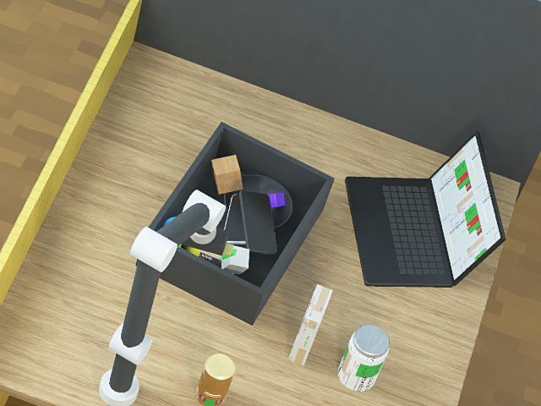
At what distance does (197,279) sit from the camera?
4357mm

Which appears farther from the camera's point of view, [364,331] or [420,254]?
[420,254]

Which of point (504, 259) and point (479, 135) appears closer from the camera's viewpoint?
point (479, 135)

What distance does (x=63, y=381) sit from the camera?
13.754ft

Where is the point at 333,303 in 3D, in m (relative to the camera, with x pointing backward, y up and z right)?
(-4.471, -0.230, 0.145)

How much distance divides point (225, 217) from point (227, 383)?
53.1 centimetres

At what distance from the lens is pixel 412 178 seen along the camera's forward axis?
475.9 centimetres

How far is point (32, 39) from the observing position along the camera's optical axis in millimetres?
5757

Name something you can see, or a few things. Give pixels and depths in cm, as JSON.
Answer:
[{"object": "box", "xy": [310, 325], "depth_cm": 423.2}, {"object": "phone", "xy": [258, 222], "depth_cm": 443.5}]

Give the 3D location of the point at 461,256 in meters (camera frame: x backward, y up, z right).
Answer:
(-4.559, -0.126, 0.446)

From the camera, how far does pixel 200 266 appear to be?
14.170ft

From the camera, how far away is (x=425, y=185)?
4.74 m

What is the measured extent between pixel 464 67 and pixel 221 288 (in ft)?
2.63

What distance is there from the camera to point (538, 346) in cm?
542.9

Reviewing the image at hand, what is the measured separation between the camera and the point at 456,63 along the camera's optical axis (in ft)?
15.07

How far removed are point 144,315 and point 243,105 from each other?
3.258ft

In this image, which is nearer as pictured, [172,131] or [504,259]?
[172,131]

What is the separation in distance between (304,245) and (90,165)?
0.54 meters
